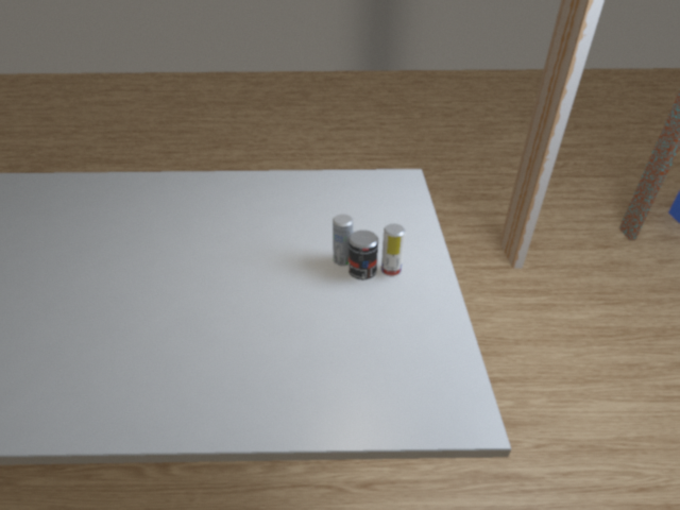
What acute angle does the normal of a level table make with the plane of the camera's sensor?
38 degrees.

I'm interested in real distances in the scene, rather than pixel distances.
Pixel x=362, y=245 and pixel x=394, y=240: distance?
78 millimeters.

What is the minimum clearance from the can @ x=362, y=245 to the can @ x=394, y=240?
11 millimeters.

